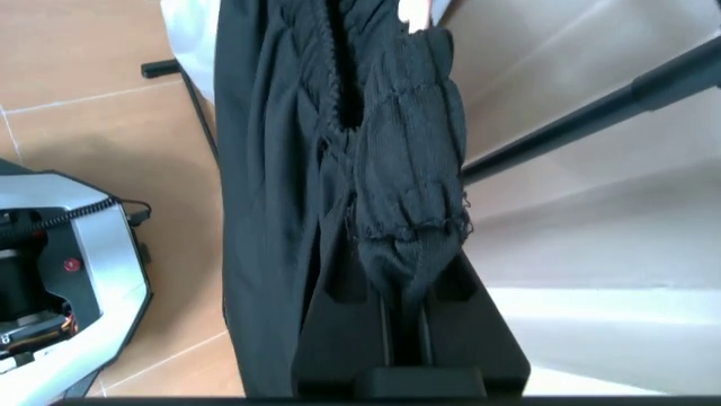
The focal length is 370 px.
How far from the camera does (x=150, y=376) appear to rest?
3.323ft

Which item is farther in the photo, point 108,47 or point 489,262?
point 108,47

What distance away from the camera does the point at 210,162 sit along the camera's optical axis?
117.4 centimetres

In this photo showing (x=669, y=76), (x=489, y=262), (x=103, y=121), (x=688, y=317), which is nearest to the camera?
(x=669, y=76)

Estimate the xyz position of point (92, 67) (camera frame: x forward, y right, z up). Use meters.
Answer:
(1.094, -0.792, 0.411)

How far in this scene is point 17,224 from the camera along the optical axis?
0.775 m

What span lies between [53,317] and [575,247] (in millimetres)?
1050

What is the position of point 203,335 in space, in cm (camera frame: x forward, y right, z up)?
(107.8, -44.8, -39.5)

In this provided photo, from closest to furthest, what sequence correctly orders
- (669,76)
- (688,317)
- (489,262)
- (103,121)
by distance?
(669,76) < (688,317) < (489,262) < (103,121)

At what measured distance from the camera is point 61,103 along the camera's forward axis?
104.4cm

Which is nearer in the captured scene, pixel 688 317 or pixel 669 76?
pixel 669 76

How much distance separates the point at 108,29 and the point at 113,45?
53mm

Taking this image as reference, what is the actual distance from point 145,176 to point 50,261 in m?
0.371

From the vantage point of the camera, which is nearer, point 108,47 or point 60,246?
point 60,246

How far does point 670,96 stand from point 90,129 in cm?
129.3

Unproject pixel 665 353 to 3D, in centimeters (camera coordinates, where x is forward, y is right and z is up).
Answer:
(46.8, 40.8, -19.8)

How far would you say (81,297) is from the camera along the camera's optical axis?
783 millimetres

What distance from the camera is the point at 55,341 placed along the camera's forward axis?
2.635ft

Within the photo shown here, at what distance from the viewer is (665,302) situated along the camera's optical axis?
0.447m

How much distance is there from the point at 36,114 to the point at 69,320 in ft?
2.009

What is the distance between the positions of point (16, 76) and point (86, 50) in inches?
7.50

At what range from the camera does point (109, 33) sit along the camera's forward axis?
1.130m

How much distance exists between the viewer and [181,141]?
1151mm
